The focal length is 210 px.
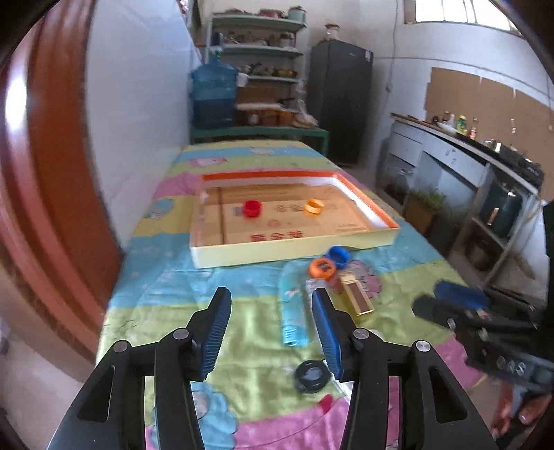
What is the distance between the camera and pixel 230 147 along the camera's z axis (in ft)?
2.362

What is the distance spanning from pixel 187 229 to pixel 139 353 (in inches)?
10.19

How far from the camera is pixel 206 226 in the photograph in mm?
307

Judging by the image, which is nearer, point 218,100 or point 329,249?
point 329,249

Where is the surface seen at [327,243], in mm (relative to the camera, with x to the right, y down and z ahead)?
(69, 9, 269)

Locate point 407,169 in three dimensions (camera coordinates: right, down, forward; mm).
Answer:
(1040, -524, 1365)

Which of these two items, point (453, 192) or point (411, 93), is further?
point (411, 93)

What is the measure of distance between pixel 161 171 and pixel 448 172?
5.795ft

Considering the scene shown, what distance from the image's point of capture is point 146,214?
0.331 m

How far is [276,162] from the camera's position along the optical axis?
58.6 centimetres

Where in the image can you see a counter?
(467,152)

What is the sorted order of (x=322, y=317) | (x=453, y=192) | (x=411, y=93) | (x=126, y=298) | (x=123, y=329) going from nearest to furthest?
1. (x=322, y=317)
2. (x=123, y=329)
3. (x=126, y=298)
4. (x=453, y=192)
5. (x=411, y=93)

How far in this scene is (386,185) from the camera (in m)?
1.567

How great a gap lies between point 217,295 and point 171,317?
0.119m

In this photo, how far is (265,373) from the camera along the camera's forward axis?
0.156 meters

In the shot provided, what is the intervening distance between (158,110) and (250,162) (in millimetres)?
299

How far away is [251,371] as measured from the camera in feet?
0.512

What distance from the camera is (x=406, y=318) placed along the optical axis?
0.200 meters
